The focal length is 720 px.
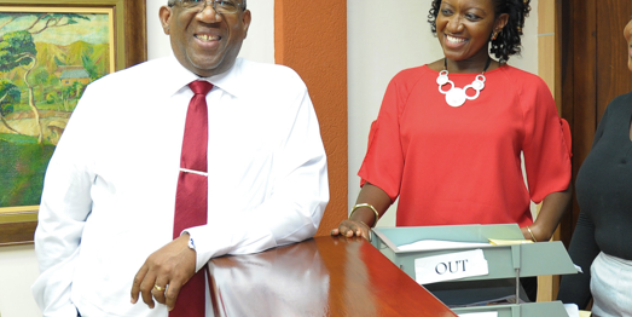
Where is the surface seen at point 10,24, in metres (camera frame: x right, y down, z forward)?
(-1.33, -0.58, 3.11)

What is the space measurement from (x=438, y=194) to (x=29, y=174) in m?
1.97

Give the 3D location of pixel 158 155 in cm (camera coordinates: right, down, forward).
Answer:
(-35, -1, 159)

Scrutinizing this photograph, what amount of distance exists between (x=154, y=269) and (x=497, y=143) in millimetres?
1135

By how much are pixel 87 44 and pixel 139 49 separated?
229mm

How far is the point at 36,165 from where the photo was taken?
3.21 meters

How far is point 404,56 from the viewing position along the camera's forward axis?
3.81 m

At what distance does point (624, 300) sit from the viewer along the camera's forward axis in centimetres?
157

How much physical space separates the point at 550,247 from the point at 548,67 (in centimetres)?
284

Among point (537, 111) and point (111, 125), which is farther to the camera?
point (537, 111)

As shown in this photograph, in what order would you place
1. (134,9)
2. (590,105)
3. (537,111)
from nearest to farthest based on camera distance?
(537,111) → (134,9) → (590,105)

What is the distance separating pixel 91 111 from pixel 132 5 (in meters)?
1.71

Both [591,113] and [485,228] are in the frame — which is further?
[591,113]

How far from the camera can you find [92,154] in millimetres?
1630

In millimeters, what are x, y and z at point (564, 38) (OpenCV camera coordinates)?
(1370, -662, 3950)

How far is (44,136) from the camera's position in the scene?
3.21 m

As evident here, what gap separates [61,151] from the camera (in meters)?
1.68

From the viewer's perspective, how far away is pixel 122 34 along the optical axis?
3.26m

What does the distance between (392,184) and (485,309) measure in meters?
0.86

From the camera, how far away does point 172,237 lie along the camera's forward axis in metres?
1.52

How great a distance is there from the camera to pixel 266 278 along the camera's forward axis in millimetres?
1185

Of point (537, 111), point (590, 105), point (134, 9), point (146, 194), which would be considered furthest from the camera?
point (590, 105)

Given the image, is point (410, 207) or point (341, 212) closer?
point (410, 207)
